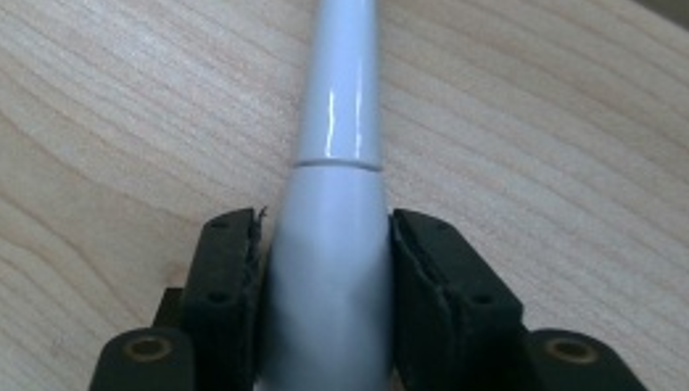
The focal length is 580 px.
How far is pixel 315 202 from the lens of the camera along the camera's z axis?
0.288 ft

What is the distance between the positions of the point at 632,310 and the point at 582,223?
0.019 m

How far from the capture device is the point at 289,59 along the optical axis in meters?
0.118

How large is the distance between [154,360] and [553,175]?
0.086m

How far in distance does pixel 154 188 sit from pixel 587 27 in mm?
93

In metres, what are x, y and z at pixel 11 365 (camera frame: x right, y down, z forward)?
(-0.067, 0.034, 0.106)

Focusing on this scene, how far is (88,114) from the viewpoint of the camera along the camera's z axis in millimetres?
113

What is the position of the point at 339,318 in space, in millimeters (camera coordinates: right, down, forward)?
(-1, 18, 83)

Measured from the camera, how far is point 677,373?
4.55 inches

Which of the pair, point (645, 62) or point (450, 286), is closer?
point (450, 286)

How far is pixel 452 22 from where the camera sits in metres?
0.121

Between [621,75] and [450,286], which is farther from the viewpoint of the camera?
[621,75]

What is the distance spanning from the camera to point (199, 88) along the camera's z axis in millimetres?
116

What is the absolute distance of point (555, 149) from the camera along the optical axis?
0.391 feet

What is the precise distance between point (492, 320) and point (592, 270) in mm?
55

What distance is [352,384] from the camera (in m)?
0.082

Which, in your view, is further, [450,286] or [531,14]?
[531,14]

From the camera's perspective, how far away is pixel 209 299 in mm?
70

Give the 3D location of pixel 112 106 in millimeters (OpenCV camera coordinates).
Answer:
(-48, -18, 114)

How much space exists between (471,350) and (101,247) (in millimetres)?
76

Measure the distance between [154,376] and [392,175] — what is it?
0.068 m
